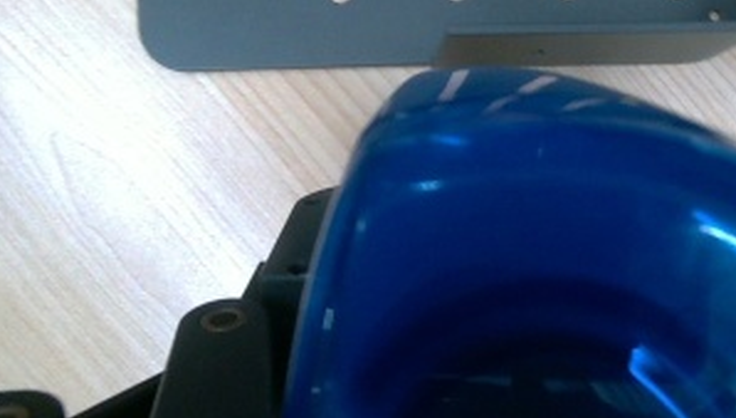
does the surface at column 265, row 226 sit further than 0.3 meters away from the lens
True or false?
False
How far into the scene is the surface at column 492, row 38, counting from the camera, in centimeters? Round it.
Maybe 16 centimeters.
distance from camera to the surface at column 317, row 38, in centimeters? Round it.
The depth is 19 centimeters.
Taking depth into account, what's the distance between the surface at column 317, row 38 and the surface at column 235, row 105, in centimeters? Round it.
Close to 4 centimeters.
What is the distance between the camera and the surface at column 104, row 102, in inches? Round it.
Its depth is about 8 inches.
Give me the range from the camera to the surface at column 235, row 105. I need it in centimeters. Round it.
Somewhere near 19 centimeters.
